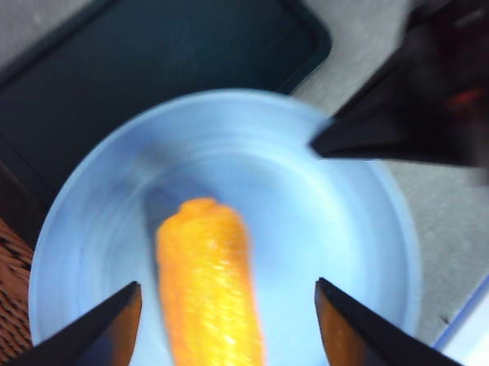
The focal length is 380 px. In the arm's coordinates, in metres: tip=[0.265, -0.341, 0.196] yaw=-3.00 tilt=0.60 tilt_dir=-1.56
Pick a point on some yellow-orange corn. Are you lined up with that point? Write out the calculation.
Yellow-orange corn: at (227, 325)
Going straight down, the gripper lands at: (212, 290)
Gap right in the picture: about 0.005 m
Gap up in the picture: about -0.019 m
Picture right, in the arm's axes = (cos(yaw), sin(yaw)) = (cos(-3.00), sin(-3.00)) = (-0.990, -0.141)
Picture up, in the arm's axes = (-sin(yaw), cos(yaw)) = (0.141, -0.990)
Move = gap right * picture right + gap up * picture up = 0.005 * (-0.990, -0.141) + (-0.019) * (0.141, -0.990) = (-0.008, 0.018) m
New position = tip + move = (0.265, -0.341) + (-0.008, 0.018) = (0.257, -0.323) m
Distance to move = sqrt((-0.008)^2 + 0.018^2) = 0.01970 m
Lined up (within 0.02 m)? 0.01970 < 0.02, so yes
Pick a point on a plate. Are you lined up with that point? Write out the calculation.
Plate: at (329, 219)
Going straight down, the gripper lands at: (212, 290)
Gap right in the picture: about 0.089 m
Gap up in the picture: about 0.053 m
Picture right, in the arm's axes = (cos(yaw), sin(yaw)) = (cos(-3.00), sin(-3.00)) = (-0.990, -0.141)
Picture up, in the arm's axes = (-sin(yaw), cos(yaw)) = (0.141, -0.990)
Move = gap right * picture right + gap up * picture up = 0.089 * (-0.990, -0.141) + 0.053 * (0.141, -0.990) = (-0.081, -0.065) m
New position = tip + move = (0.265, -0.341) + (-0.081, -0.065) = (0.184, -0.406) m
Distance to move = sqrt((-0.081)^2 + (-0.065)^2) = 0.104 m
Lined up (within 0.02 m)? 0.104 >= 0.02, so no
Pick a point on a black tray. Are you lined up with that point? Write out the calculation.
Black tray: at (126, 56)
Going straight down, the gripper lands at: (212, 290)
Gap right in the picture: about -0.073 m
Gap up in the picture: about 0.191 m
Picture right, in the arm's axes = (cos(yaw), sin(yaw)) = (cos(-3.00), sin(-3.00)) = (-0.990, -0.141)
Picture up, in the arm's axes = (-sin(yaw), cos(yaw)) = (0.141, -0.990)
Move = gap right * picture right + gap up * picture up = -0.073 * (-0.990, -0.141) + 0.191 * (0.141, -0.990) = (0.099, -0.179) m
New position = tip + move = (0.265, -0.341) + (0.099, -0.179) = (0.364, -0.520) m
Distance to move = sqrt(0.099^2 + (-0.179)^2) = 0.205 m
Lined up (within 0.02 m)? 0.205 >= 0.02, so no
